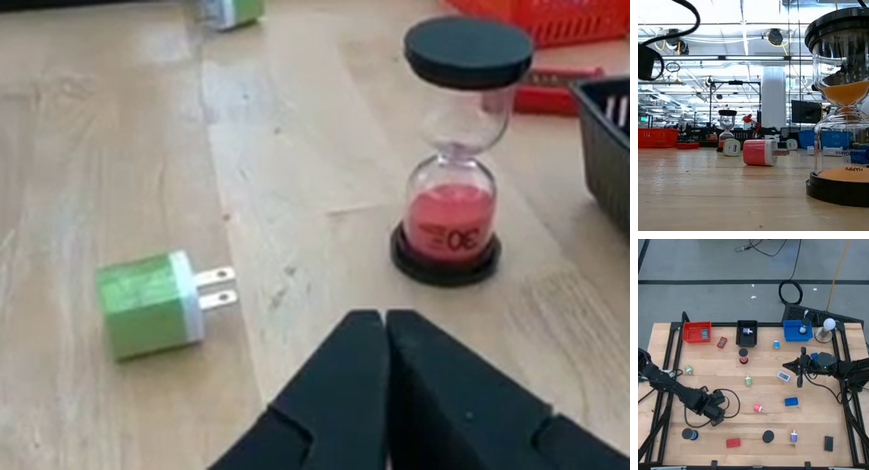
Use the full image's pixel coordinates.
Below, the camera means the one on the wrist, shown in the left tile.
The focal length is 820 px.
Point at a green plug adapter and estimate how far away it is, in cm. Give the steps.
Position in the image: (152, 300)
Opposite edges: (158, 256), (180, 348)
Apparent span = sqrt((180 - 158)^2 + (348 - 256)^2) = 95 px
Physical span ≈ 3.5 cm
Distance = focal length * physical span / apparent span = 820 * 3.5 / 95 = 30.2 cm
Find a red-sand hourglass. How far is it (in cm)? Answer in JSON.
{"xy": [462, 146], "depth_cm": 31.1}
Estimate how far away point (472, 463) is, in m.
0.067
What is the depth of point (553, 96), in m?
0.446
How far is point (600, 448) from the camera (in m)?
0.068
